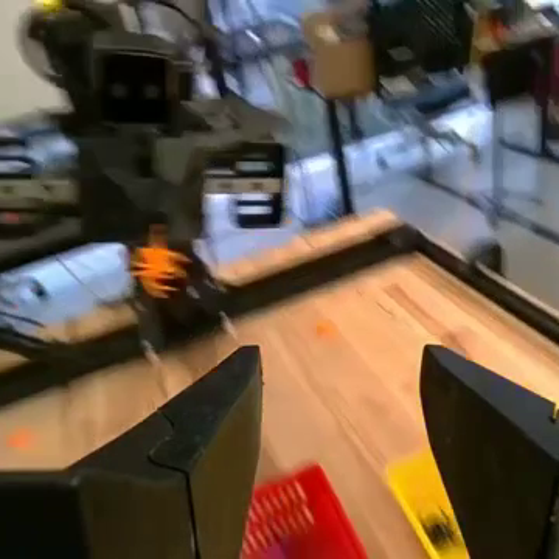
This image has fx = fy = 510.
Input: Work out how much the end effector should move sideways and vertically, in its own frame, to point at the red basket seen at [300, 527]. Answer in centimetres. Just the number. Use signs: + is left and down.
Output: [1.2, 27.7]
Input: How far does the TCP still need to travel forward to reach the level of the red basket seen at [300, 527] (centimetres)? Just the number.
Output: 21.5
